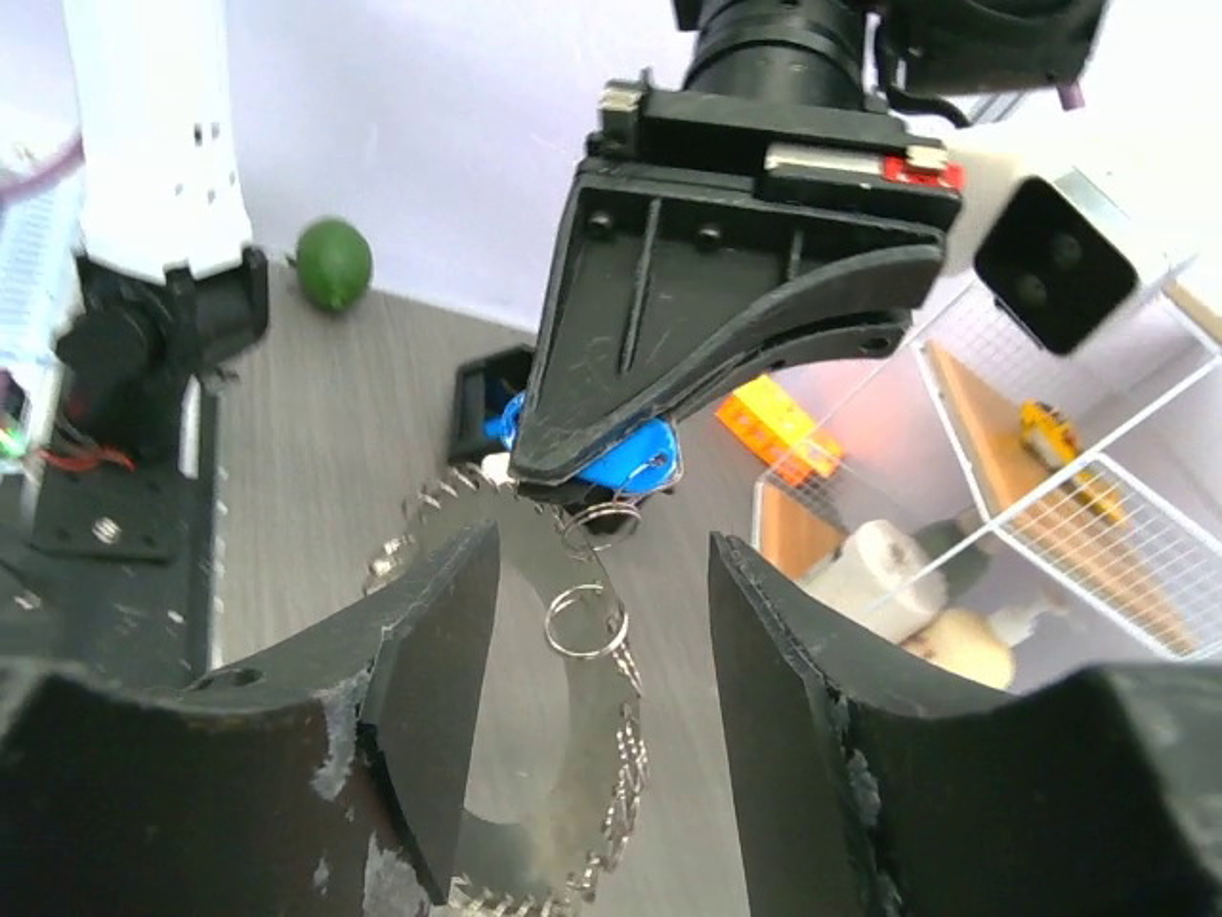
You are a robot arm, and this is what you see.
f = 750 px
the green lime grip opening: 6.2 cm
